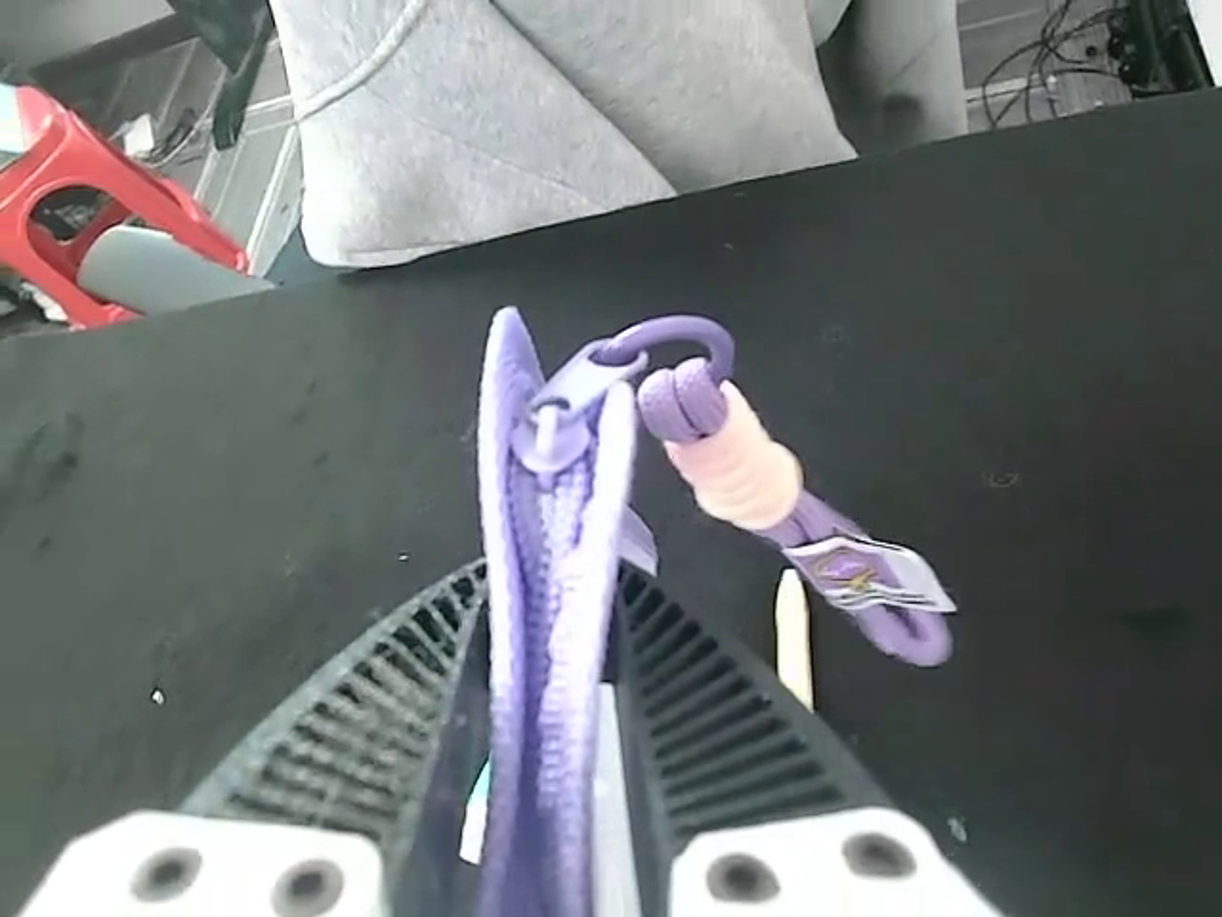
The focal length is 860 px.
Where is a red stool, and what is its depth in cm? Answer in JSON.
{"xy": [65, 153], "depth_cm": 137.7}
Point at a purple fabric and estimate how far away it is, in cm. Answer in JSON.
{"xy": [548, 530], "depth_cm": 12.6}
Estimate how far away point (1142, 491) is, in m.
0.304
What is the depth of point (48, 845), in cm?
43.4
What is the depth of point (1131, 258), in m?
0.340
